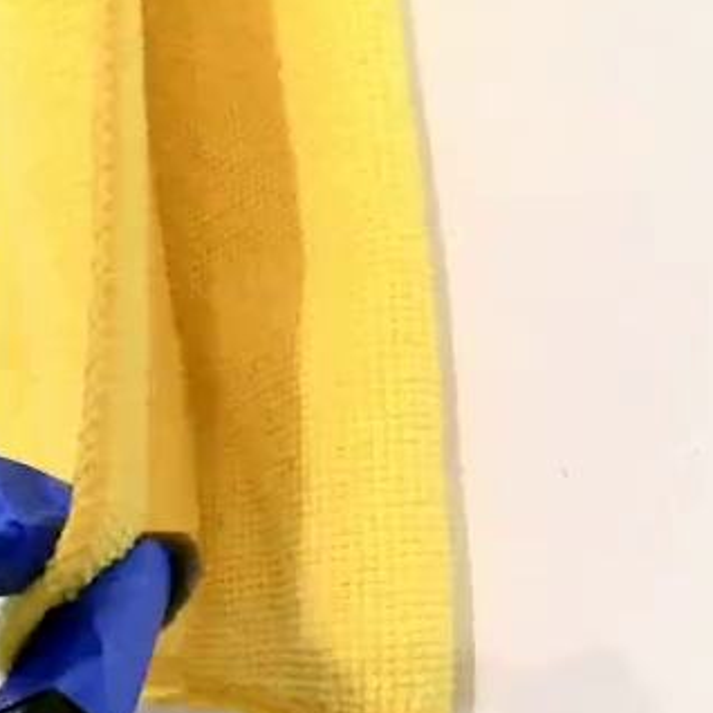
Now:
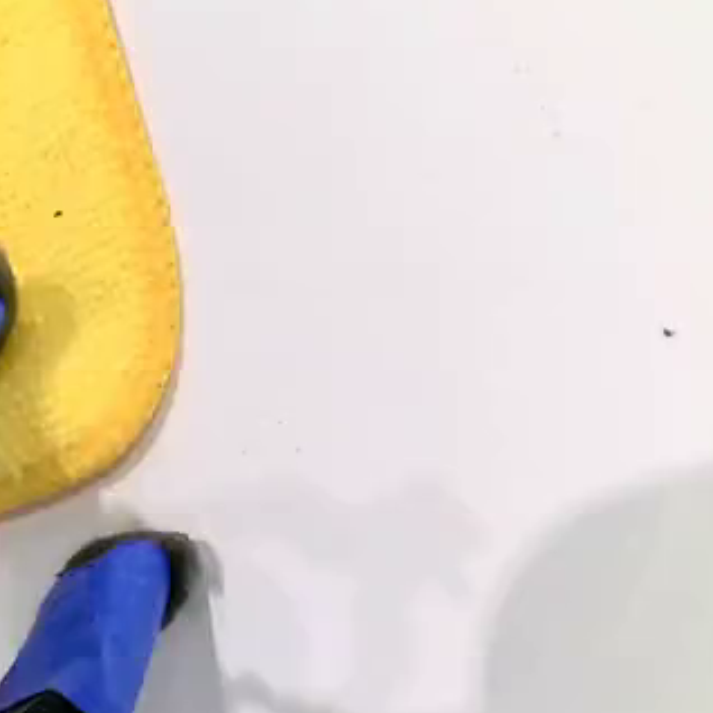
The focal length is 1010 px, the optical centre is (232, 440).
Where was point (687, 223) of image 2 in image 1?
out of view
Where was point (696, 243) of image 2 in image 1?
out of view
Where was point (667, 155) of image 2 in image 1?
out of view
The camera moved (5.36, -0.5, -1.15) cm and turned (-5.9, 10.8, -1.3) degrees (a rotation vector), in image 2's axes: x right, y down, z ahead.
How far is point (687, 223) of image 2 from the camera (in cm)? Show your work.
Same point in image 1: out of view, so can't triangulate
Depth by eye ≈ 10.8 cm
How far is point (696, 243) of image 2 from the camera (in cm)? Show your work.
Same point in image 1: out of view, so can't triangulate
Depth by eye ≈ 10.8 cm
